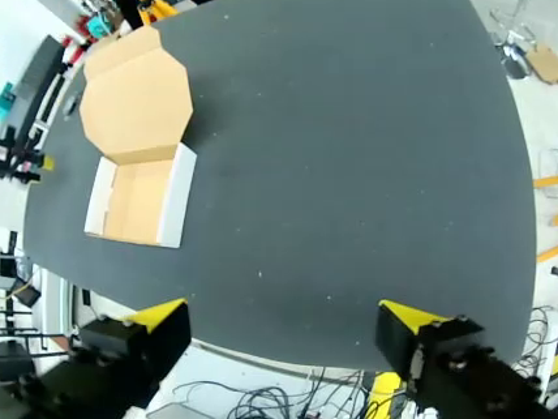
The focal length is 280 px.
Operator: From where the camera stands, is the box at column 141, row 193 or the spot at column 466, row 281 closer?
Robot: the spot at column 466, row 281
Operator: Tell me the distance between the camera and the spot at column 459, row 166.
Robot: ~27.7 cm
Operator: checking depth order, the spot at column 308, row 98 or the spot at column 111, row 172 nearer the camera?
Robot: the spot at column 308, row 98
Operator: Can you tell how far the spot at column 77, row 209 is from the camera?
Robot: ~47.7 cm
